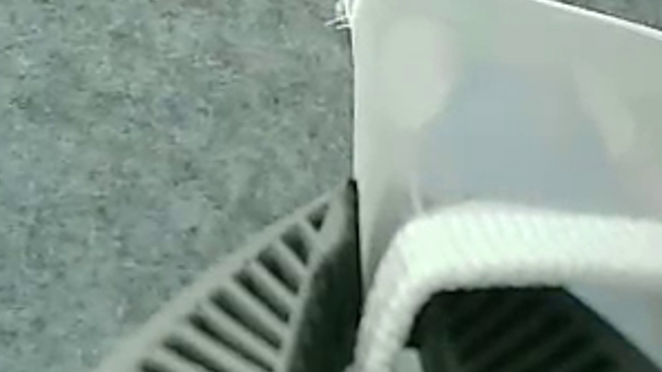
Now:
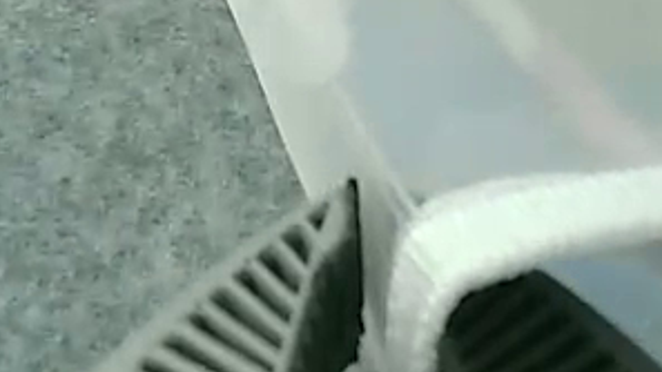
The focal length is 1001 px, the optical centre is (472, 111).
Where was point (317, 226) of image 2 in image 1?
on the gripper
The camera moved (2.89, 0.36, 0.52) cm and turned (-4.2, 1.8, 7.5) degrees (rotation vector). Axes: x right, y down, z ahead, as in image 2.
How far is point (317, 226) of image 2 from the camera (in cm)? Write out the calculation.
Match in image 1: it moves with the camera, so can't triangulate
Depth by eye ≈ 12.7 cm
